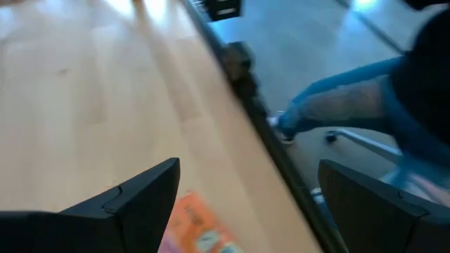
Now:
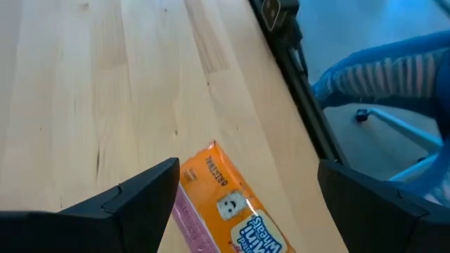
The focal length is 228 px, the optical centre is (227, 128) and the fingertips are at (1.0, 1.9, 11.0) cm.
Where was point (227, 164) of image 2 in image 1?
[201, 207]
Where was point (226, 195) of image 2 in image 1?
[202, 232]
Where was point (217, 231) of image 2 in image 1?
out of view
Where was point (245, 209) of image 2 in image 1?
[218, 242]
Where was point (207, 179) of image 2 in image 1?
[186, 222]
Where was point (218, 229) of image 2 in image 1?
out of view
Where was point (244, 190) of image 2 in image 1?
[217, 226]
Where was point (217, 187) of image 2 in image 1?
[195, 227]
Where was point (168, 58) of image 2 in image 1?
[145, 112]
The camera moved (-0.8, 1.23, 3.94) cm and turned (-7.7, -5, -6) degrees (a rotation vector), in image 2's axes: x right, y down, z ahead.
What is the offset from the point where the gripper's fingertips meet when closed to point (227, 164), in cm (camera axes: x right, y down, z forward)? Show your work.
In image 1: (201, 207)
Lens distortion: small
Corrected for the turn = (201, 207) rotated by (7.7, 5, 6) degrees = (215, 172)
Parallax in x = 215 - 227 = -12 px
Pixels from centre = 215 - 227 = -12 px
Depth = (focal length * move right - pixels from centre * move ahead) / parallax = (228 * (-0.8) - (-12) * 3.94) / (-12) = (-182.4 - (-47.28)) / (-12) = -135.12 / (-12) = 11.3 cm
Right of the camera = (x - centre x) * depth / focal length = (227 - 227) * 11.3 / 228 = 0.0 cm
Down from the camera = (y - centre y) * depth / focal length = (164 - 128) * 11.3 / 228 = 1.8 cm
Offset = (right, down, depth) - fingertips = (0.0, 1.8, 11.3) - (1.0, 1.9, 11.0) = (-1.0, -0.1, 0.3) cm
Would closing now pinch that exact spot? yes
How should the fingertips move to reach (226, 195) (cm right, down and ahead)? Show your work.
In image 1: (202, 232)
Lens distortion: small
Corrected for the turn = (202, 232) rotated by (7.7, 5, 6) degrees = (214, 194)
Parallax in x = 214 - 226 = -12 px
Pixels from centre = 214 - 227 = -13 px
Depth = (focal length * move right - pixels from centre * move ahead) / parallax = (228 * (-0.8) - (-13) * 3.94) / (-12) = (-182.4 - (-51.22)) / (-12) = -131.18 / (-12) = 10.9 cm
Right of the camera = (x - centre x) * depth / focal length = (226 - 227) * 10.9 / 228 = 0.0 cm
Down from the camera = (y - centre y) * depth / focal length = (195 - 128) * 10.9 / 228 = 3.2 cm
Offset = (right, down, depth) - fingertips = (0.0, 3.2, 10.9) - (1.0, 1.9, 11.0) = (-1.0, 1.3, -0.1) cm
Would closing now pinch that exact spot? maybe
